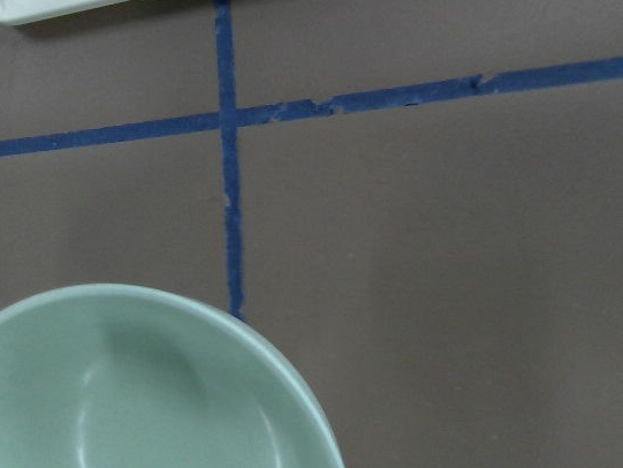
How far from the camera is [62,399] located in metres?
0.193

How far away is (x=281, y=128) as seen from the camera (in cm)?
28.3

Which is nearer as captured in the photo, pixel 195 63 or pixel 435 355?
pixel 435 355

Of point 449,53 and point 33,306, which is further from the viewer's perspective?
point 449,53

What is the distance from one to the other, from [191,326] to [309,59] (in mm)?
163

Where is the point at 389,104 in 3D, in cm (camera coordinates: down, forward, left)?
(-6.5, 26.9, -3.9)

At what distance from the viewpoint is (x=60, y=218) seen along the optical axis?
317 millimetres

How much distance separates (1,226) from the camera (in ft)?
1.077

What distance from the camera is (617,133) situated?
0.242 metres

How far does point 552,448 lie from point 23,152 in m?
0.334

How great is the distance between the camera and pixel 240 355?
18.5 cm

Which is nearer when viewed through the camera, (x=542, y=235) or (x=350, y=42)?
(x=542, y=235)

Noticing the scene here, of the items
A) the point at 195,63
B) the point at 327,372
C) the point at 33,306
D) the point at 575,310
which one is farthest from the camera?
the point at 195,63

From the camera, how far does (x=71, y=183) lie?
316mm

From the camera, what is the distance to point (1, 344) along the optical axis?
0.589ft

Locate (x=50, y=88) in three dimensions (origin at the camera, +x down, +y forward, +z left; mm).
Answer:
(-90, 324, 161)

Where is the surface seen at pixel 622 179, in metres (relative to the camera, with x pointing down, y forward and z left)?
(-0.024, 0.240, -0.139)

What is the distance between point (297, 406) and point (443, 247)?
0.116 meters

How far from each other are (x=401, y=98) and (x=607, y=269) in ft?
0.407

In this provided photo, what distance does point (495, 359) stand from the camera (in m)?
0.251

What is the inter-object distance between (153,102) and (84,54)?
5.8 cm

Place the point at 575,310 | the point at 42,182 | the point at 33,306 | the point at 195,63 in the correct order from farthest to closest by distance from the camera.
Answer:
the point at 42,182
the point at 195,63
the point at 575,310
the point at 33,306

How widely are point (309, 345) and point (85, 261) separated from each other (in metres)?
0.143
